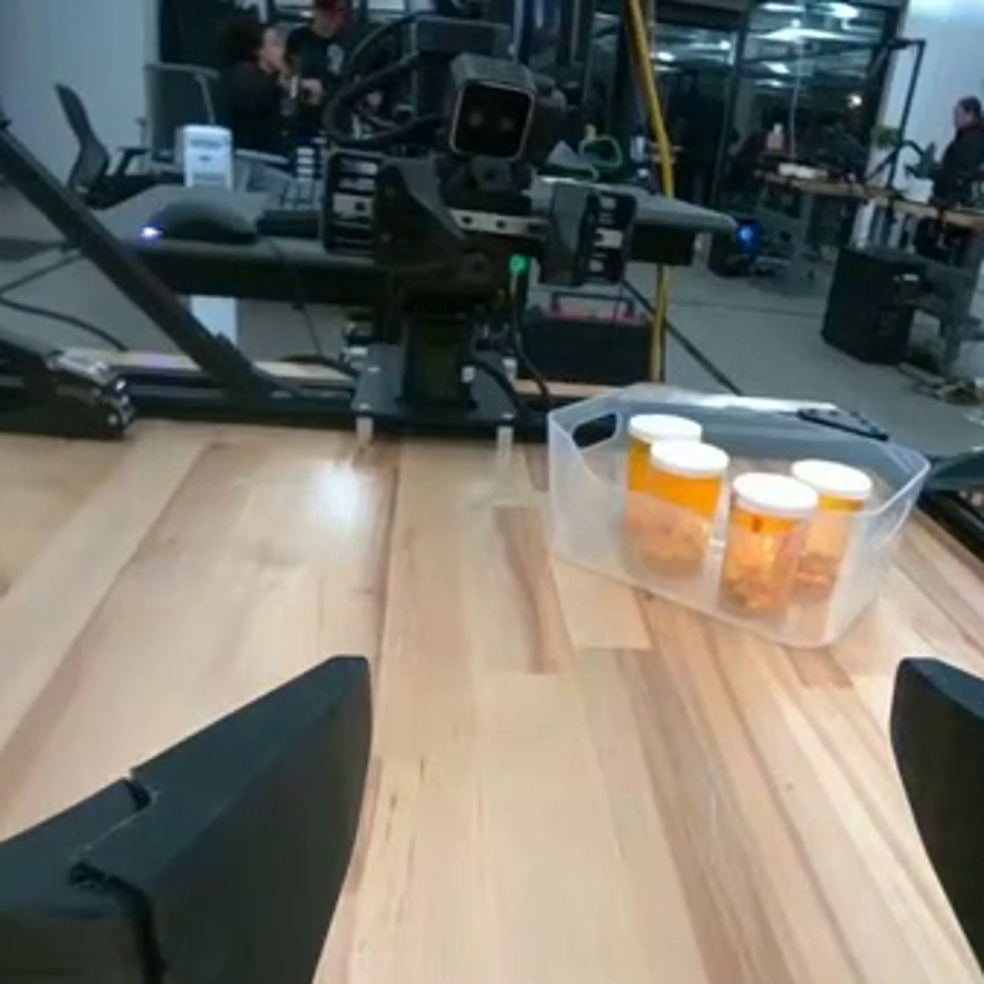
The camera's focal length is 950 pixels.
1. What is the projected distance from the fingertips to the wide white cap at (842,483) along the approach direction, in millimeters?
Around 402 millimeters to go.
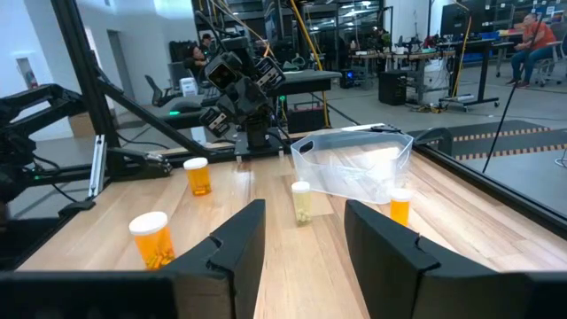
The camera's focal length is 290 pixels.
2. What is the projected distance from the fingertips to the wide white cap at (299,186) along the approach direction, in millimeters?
Around 286 millimeters to go.
